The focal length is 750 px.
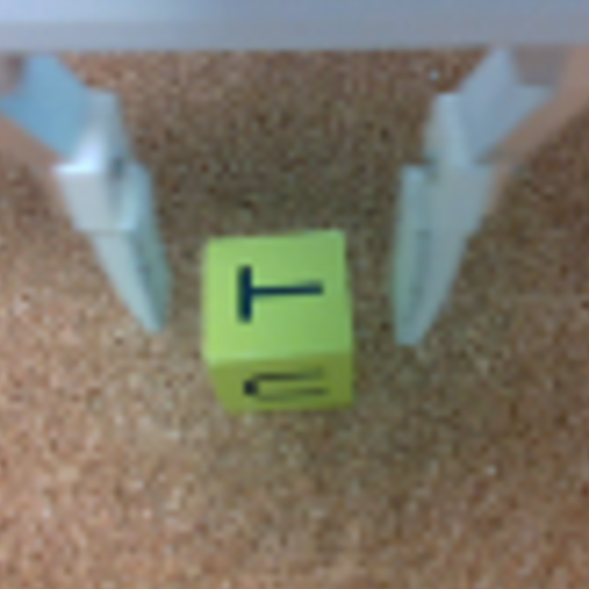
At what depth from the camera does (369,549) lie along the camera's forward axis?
0.182 meters

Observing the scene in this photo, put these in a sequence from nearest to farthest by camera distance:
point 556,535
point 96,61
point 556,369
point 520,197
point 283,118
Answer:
point 556,535 → point 556,369 → point 520,197 → point 283,118 → point 96,61

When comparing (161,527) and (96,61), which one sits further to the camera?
(96,61)

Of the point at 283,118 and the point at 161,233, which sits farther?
the point at 283,118

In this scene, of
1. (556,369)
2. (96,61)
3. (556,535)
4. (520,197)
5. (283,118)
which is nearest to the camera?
(556,535)

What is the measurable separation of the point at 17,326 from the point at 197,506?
0.079 m

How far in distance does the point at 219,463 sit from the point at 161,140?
117 mm

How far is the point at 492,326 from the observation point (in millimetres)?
210

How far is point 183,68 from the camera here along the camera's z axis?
27.5 cm

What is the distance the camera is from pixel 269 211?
238mm

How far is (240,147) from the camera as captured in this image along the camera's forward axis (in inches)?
9.96

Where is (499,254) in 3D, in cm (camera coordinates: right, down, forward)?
(6.0, -1.2, 22.2)

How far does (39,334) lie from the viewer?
8.71 inches

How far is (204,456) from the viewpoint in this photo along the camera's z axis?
0.198 metres

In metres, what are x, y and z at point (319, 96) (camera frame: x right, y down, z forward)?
(0.009, -0.069, 0.262)

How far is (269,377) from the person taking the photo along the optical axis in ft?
0.596

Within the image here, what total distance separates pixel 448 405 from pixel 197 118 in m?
0.132

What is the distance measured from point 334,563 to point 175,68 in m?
0.182

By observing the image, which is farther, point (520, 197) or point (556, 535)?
point (520, 197)

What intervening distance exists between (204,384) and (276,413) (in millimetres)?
22

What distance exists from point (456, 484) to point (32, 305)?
132 mm

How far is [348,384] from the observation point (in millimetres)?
189

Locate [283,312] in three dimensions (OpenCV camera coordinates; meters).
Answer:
(-0.003, 0.004, 0.178)
